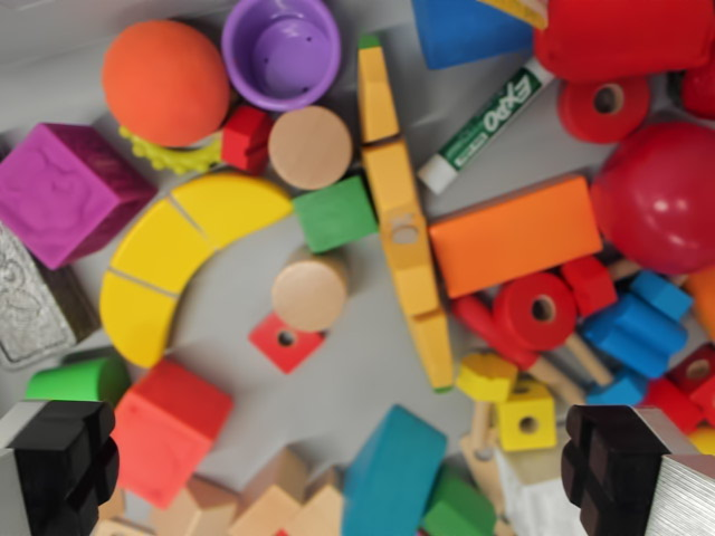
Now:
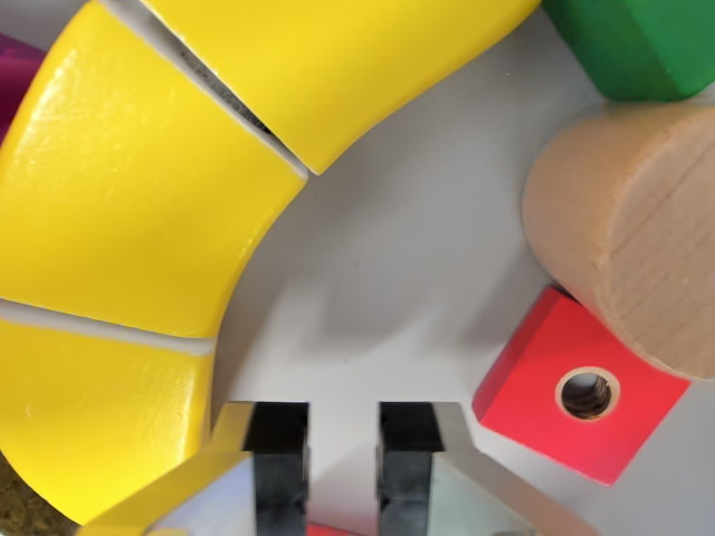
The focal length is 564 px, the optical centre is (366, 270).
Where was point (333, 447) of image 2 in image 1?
[193, 334]
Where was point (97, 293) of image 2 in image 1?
[135, 253]
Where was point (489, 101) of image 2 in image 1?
[280, 231]
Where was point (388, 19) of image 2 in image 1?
[240, 208]
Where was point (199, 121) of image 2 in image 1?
[181, 217]
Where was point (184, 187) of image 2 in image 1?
[171, 232]
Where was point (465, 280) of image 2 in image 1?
[257, 287]
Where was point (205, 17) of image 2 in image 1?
[191, 194]
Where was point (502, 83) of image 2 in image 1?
[285, 227]
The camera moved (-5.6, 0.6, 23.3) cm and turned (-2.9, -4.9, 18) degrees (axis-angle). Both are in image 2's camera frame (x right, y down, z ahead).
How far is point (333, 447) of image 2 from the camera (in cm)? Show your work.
Same point in image 1: (193, 334)
Lens distortion: small
Corrected for the turn = (193, 334) rotated by (2.9, 4.9, -18) degrees = (268, 346)
Disparity in y = 346 - 447 = -101 px
Pixels from centre = 346 - 270 = 76 px
Depth = (focal length × move down - pixels from centre × move ahead) / disparity = (564 × 0.6 - 76 × 23.3) / (-101) = (338.4 - 1770.8) / (-101) = -1432.4 / (-101) = 14.2 cm
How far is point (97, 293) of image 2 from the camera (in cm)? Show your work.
Same point in image 1: (135, 253)
Lens distortion: small
Corrected for the turn = (135, 253) rotated by (2.9, 4.9, -18) degrees = (190, 288)
Disparity in x = 190 - 97 = 93 px
Pixels from centre = 190 - 366 = -176 px
Depth = (focal length × move right - pixels from centre × move ahead) / disparity = (564 × (-5.6) - (-176) × 23.3) / 93 = (-3158.4 - (-4100.8)) / 93 = 942.4 / 93 = 10.1 cm
